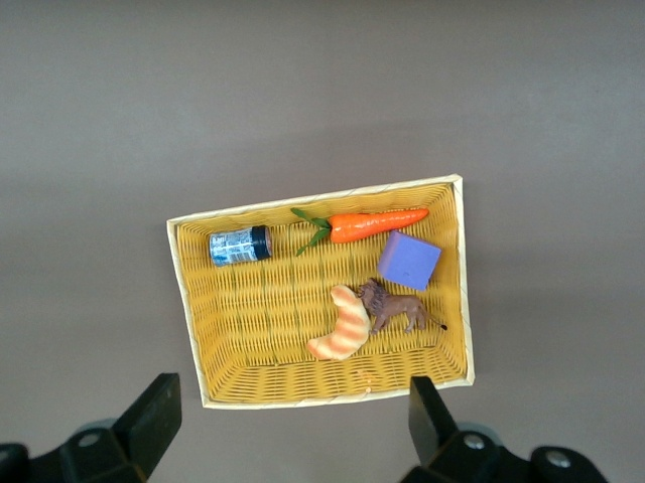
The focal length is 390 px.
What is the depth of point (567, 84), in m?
0.532
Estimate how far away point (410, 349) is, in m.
0.591
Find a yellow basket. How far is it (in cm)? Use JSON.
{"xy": [254, 314], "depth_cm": 59.6}
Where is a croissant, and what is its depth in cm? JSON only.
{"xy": [350, 334], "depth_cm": 56.0}
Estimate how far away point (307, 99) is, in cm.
54.7
